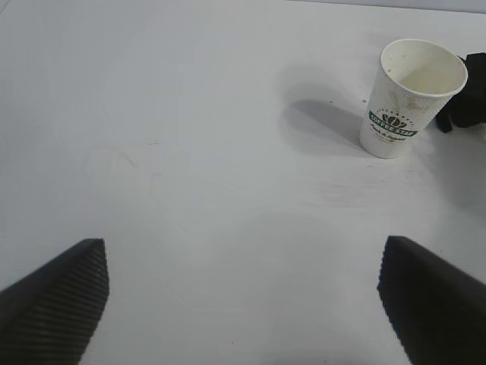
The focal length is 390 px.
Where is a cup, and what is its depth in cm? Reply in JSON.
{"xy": [419, 75], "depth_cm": 44.9}
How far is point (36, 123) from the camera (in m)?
0.471
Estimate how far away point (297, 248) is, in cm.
39.5
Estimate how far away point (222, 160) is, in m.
0.455
